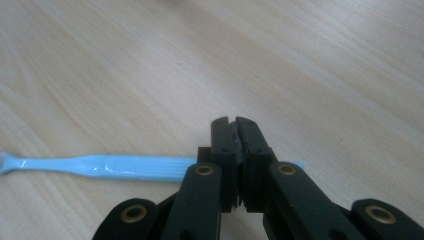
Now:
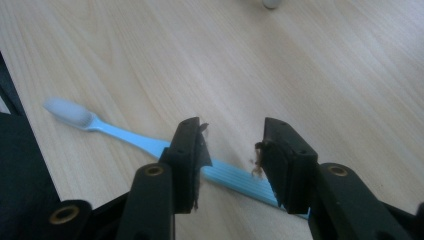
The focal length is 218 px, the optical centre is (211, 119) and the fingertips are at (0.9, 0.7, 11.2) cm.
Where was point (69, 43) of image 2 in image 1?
out of view
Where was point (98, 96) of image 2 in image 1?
[13, 131]
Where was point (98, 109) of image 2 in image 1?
[15, 144]
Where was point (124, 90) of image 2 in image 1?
[41, 116]
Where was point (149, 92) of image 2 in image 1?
[69, 110]
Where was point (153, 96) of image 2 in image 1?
[74, 113]
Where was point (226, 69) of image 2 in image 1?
[149, 63]
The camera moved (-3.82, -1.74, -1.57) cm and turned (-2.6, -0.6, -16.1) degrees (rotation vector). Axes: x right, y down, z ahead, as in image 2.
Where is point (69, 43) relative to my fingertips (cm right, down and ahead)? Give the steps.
Match in image 1: out of view, so can't triangulate
Estimated depth ≈ 16.1 cm
Right of the camera = (x - centre x) * depth / focal length = (69 - 211) * 16.1 / 218 = -10.5 cm
Down from the camera = (y - centre y) * depth / focal length = (43 - 119) * 16.1 / 218 = -5.6 cm
Offset = (right, down, depth) - fingertips = (-10.5, -5.6, 16.1) - (0.9, 0.7, 11.2) = (-11.4, -6.3, 4.9) cm
Between the fingers? no
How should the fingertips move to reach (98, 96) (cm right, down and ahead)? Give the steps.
Match in image 1: (13, 131)
Lens distortion: small
Without the rotation = (13, 131) rotated by (2.6, 0.6, 16.1) degrees = (22, 66)
Parallax in x = 22 - 98 = -76 px
Pixels from centre = 22 - 211 = -189 px
Depth = (focal length * move right - pixels from centre * move ahead) / parallax = (218 * (-3.82) - (-189) * (-1.57)) / (-76) = (-832.76 - 296.73) / (-76) = -1129.49 / (-76) = 14.9 cm
Right of the camera = (x - centre x) * depth / focal length = (98 - 211) * 14.9 / 218 = -7.7 cm
Down from the camera = (y - centre y) * depth / focal length = (96 - 119) * 14.9 / 218 = -1.6 cm
Offset = (right, down, depth) - fingertips = (-7.7, -1.6, 14.9) - (0.9, 0.7, 11.2) = (-8.6, -2.3, 3.7) cm
Between the fingers? no
